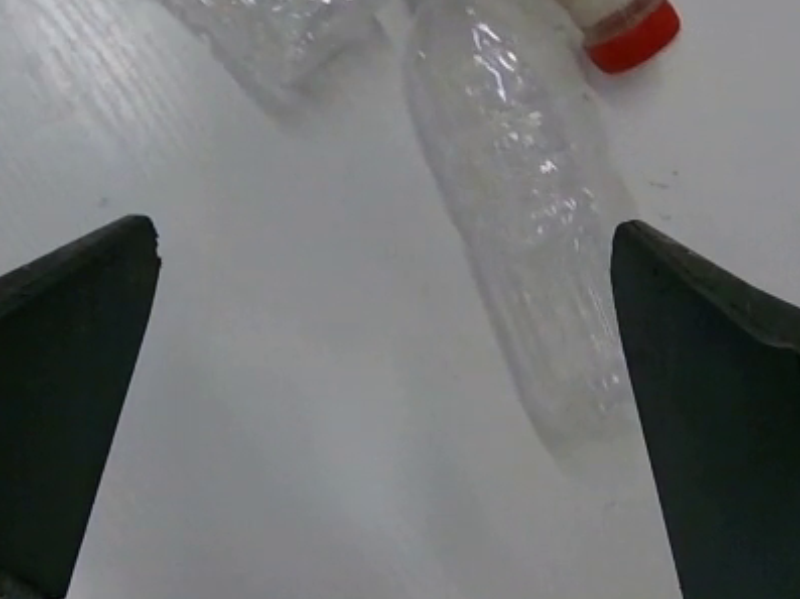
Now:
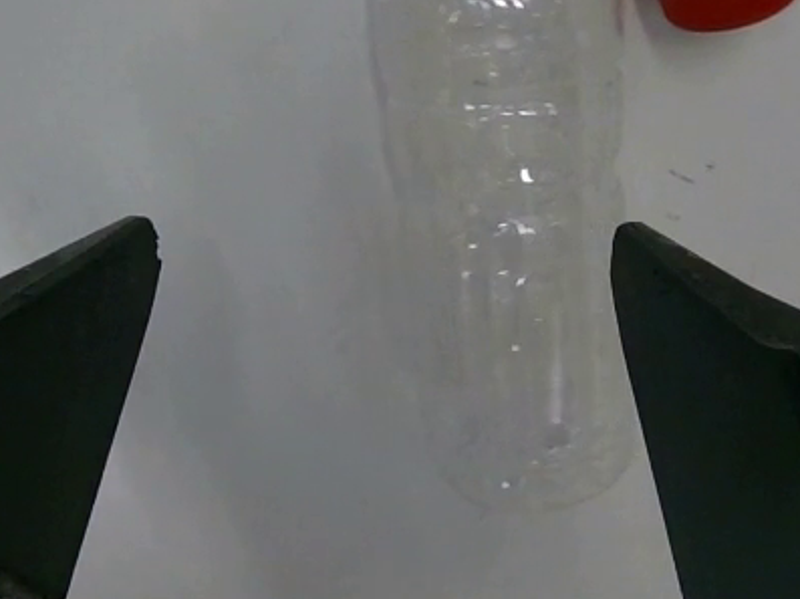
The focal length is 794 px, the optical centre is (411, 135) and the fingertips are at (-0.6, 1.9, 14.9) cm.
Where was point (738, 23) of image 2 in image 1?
[645, 56]
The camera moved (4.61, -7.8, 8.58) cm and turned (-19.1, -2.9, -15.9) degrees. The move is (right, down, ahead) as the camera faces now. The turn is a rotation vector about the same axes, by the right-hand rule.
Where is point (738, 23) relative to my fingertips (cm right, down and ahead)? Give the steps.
Same point in image 1: (645, 56)
Lens distortion: small
Without the rotation = (645, 56) rotated by (19.1, 2.9, 15.9) degrees = (763, -148)
Parallax in y = -148 − 23 = -171 px
Pixels from centre = -148 − 135 = -283 px
Depth = (focal length × move down − pixels from centre × move ahead) ÷ parallax = (794 × (-7.8) − (-283) × 8.58) ÷ (-171) = (-6193.2 − (-2428.14)) ÷ (-171) = -3765.06 ÷ (-171) = 22.0 cm
Right of the camera = (x − centre x) × depth ÷ focal length = (738 − 411) × 22.0 ÷ 794 = 9.1 cm
Down from the camera = (y − centre y) × depth ÷ focal length = (23 − 135) × 22.0 ÷ 794 = -3.1 cm
Offset = (right, down, depth) − fingertips = (9.1, -3.1, 22.0) − (-0.6, 1.9, 14.9) = (9.7, -5.0, 7.1) cm
Between the fingers? no
